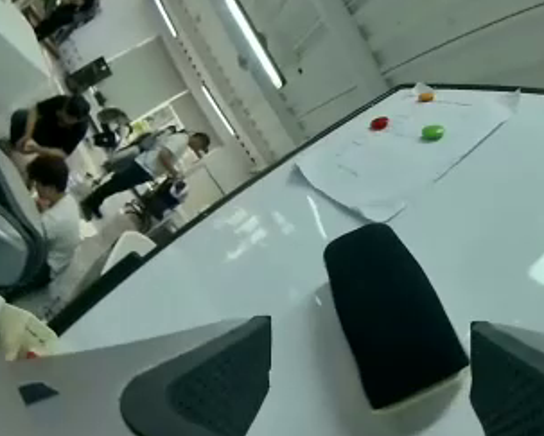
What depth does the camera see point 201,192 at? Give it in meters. 5.828 m
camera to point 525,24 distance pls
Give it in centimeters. 75.2 cm
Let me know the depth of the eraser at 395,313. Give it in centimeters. 12.4 cm
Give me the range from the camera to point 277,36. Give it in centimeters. 281.7 cm
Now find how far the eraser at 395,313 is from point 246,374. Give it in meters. 0.080 m
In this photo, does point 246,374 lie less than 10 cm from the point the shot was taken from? yes
